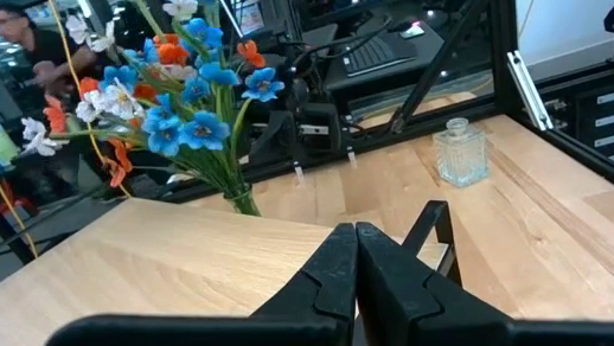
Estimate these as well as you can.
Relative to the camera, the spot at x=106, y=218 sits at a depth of 45 cm.
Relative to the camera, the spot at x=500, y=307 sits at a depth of 36 cm.
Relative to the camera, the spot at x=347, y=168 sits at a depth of 73 cm.
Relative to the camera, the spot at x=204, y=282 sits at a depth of 29 cm.
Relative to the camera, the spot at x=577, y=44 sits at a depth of 282 cm.
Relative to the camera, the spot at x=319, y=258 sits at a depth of 8 cm.
